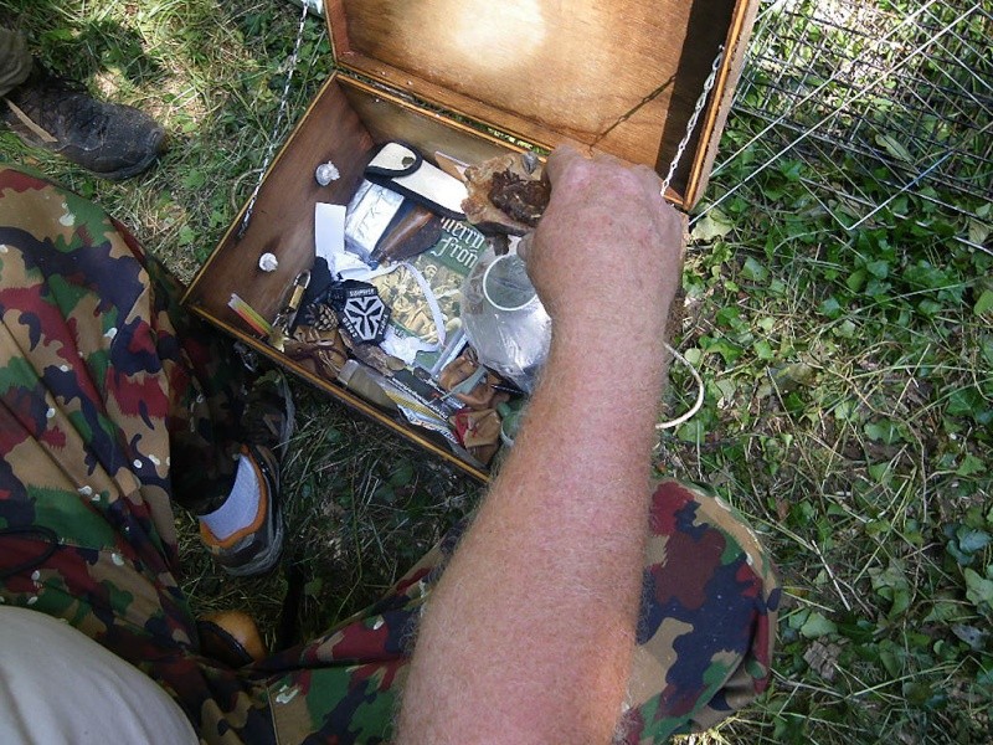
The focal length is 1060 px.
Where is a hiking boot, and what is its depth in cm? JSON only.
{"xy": [267, 462], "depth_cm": 111.1}
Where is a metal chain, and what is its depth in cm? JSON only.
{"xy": [693, 119], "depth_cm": 90.9}
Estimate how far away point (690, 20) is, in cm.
89.9
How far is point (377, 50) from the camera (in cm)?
108.5
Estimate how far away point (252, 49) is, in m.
1.35
